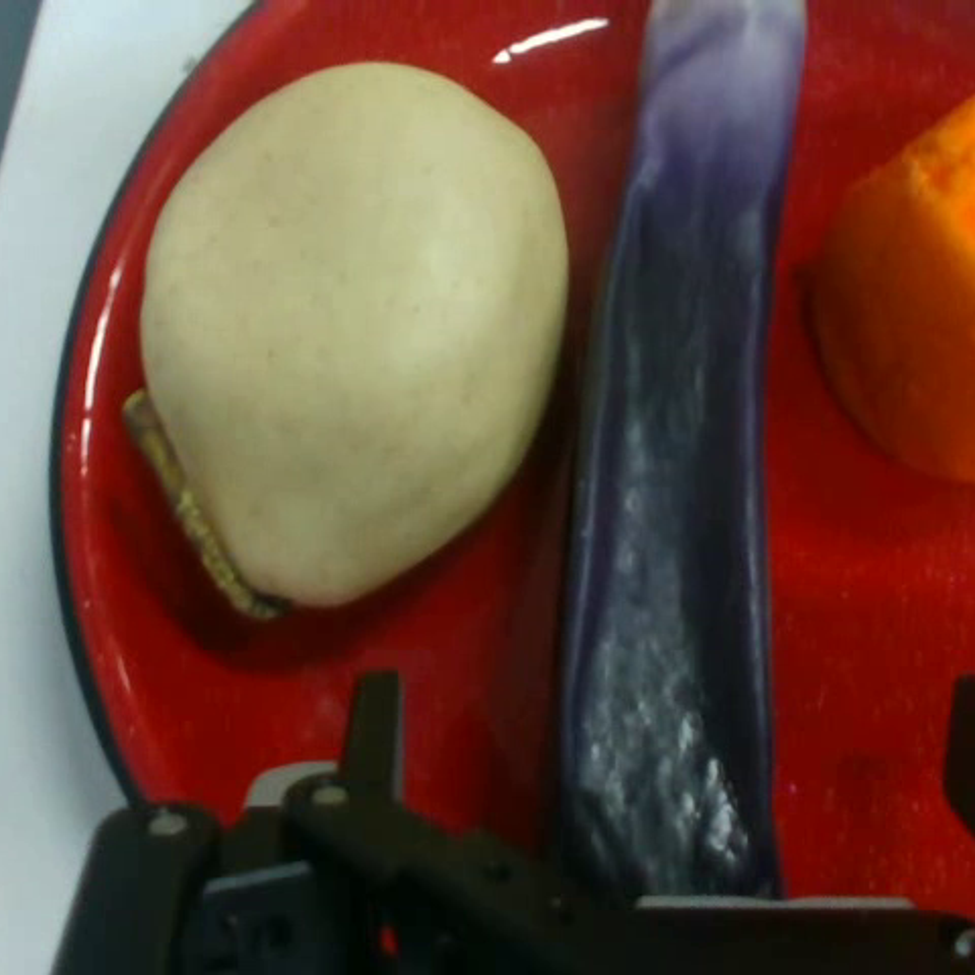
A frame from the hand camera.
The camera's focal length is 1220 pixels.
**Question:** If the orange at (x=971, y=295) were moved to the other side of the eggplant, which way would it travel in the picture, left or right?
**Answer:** left

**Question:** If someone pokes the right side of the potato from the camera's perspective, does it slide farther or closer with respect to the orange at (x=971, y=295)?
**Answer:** farther

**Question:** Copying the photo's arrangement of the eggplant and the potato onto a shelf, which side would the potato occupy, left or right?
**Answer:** left

